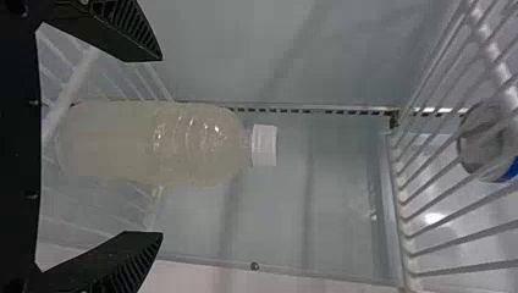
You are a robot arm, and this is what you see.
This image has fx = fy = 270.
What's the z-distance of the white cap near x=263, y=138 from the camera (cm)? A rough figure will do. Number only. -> 18
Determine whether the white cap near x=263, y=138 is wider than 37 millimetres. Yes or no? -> no
